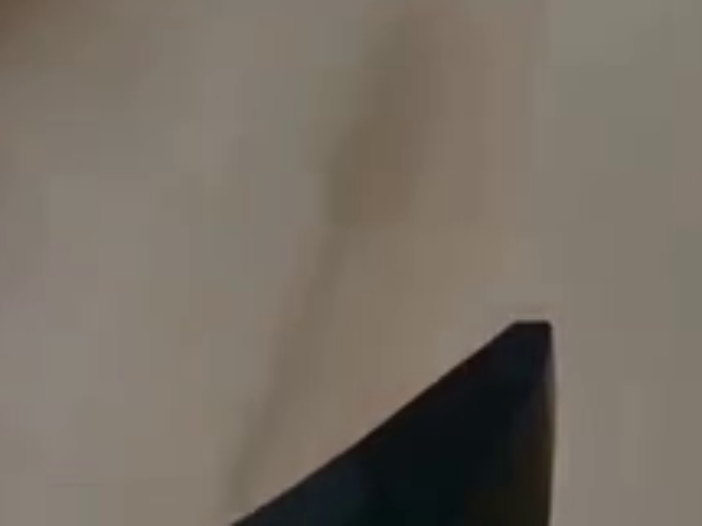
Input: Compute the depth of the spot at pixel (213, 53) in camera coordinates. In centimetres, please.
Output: 32.5 centimetres
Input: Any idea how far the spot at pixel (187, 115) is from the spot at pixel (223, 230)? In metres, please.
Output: 0.041 metres
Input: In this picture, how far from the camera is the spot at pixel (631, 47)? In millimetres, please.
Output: 296 millimetres
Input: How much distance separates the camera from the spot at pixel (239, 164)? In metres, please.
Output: 0.302 metres
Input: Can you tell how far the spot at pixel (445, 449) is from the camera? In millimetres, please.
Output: 77 millimetres
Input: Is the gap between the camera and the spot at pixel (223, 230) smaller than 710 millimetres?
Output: yes
